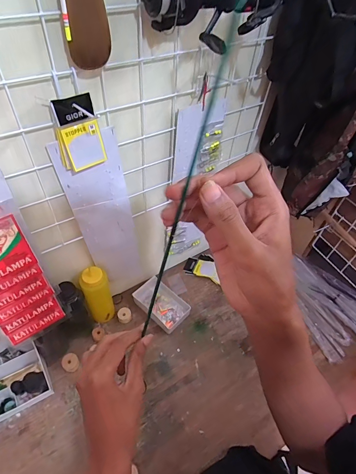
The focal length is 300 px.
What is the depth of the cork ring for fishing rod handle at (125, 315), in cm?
76.7
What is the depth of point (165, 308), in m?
0.772
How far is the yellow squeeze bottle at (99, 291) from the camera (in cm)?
70.5
